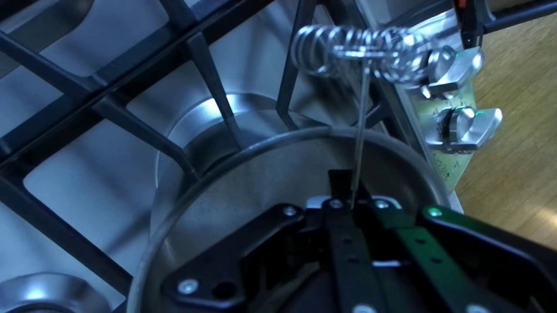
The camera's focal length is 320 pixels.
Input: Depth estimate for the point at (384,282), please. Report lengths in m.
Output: That's 0.088 meters.
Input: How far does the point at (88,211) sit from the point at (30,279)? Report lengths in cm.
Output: Around 6.9 centimeters, point to point.
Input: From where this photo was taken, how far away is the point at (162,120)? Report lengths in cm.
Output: Its depth is about 28.0 centimeters.
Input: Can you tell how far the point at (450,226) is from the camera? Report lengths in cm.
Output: Estimated at 11.2 centimeters.
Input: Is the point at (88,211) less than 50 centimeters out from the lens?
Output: yes
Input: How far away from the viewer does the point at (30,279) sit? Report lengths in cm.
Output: Around 27.0 centimeters.
